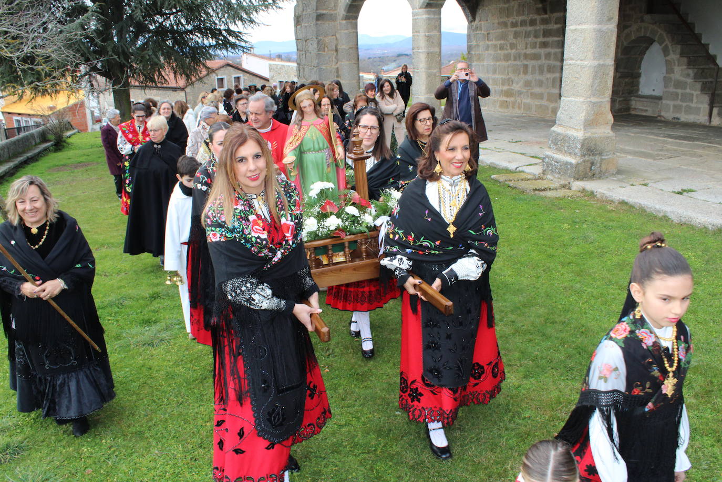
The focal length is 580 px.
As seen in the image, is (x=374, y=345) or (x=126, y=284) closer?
(x=374, y=345)

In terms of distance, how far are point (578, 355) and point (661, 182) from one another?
17.1 feet

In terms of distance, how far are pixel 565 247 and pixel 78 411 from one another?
5186mm

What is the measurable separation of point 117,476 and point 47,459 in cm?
58

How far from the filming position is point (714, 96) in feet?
44.2

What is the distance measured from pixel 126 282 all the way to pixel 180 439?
3.57 m

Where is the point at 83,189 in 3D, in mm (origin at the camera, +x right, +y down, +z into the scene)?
(-6308, -1176, 13164)

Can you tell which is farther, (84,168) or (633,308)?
(84,168)

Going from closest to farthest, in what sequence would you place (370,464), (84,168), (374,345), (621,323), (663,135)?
(621,323), (370,464), (374,345), (663,135), (84,168)

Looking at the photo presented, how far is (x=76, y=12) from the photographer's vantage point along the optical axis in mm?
16875

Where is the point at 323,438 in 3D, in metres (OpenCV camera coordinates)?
(-0.25, 1.30, 3.83)

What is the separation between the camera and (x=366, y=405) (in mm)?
4152

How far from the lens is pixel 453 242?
332 centimetres

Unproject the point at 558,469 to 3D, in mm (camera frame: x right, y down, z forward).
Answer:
(690, 796, 2025)

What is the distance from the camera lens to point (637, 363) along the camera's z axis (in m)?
2.29

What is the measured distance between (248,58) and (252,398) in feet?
228

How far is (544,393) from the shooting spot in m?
4.08

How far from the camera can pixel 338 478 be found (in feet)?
11.4

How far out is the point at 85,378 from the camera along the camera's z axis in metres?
3.99

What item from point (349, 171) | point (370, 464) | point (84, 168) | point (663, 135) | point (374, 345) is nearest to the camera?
point (370, 464)

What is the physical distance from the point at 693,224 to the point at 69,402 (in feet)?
22.3

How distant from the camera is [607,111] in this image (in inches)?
346

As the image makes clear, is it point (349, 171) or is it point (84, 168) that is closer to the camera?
point (349, 171)
